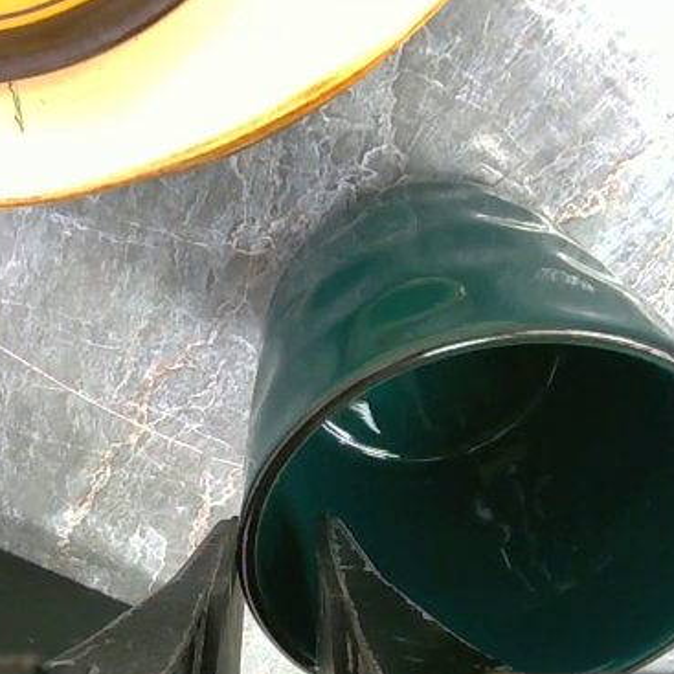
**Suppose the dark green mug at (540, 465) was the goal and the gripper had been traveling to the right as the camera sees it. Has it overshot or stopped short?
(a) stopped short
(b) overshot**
(a) stopped short

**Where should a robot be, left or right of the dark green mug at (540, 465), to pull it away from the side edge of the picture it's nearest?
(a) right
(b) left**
(b) left

